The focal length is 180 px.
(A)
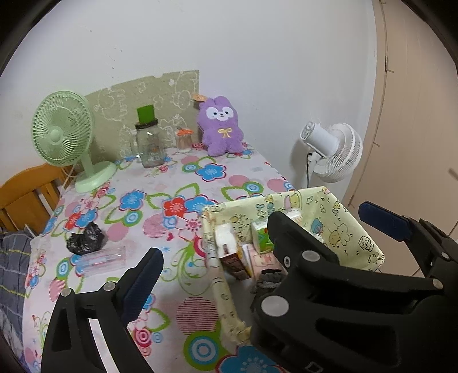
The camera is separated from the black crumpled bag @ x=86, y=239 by 0.24 m.
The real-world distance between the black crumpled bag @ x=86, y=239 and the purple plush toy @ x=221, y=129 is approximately 0.47 m.
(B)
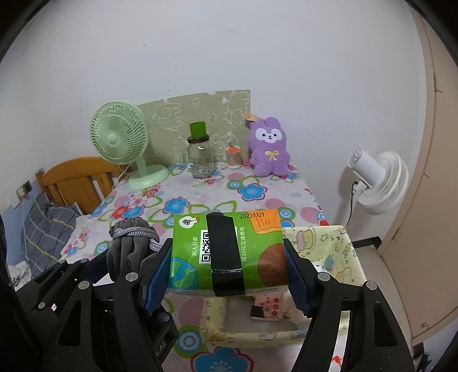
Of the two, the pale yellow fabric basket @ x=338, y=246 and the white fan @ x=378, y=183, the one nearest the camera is the pale yellow fabric basket.
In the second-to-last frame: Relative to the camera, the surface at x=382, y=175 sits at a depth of 0.81 m.
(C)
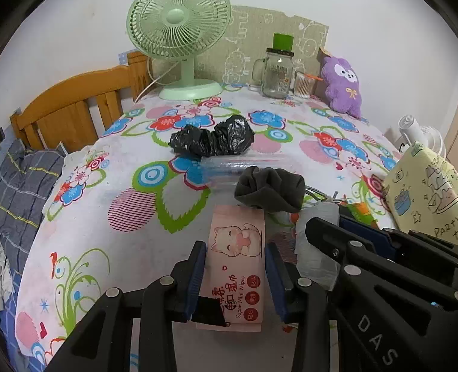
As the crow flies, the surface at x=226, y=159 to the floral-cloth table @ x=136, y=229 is 0.12 m.
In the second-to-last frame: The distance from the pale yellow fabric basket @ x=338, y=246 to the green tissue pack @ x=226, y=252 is 0.22 m.
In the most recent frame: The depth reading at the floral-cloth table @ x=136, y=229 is 0.16 m.
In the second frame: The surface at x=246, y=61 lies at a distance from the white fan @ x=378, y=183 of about 0.68 m.
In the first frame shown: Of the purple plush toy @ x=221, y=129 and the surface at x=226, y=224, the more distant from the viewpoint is the purple plush toy @ x=221, y=129.
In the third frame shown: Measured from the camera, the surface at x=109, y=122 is 0.57 m away.
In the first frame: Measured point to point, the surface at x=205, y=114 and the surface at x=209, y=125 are 0.05 m apart.
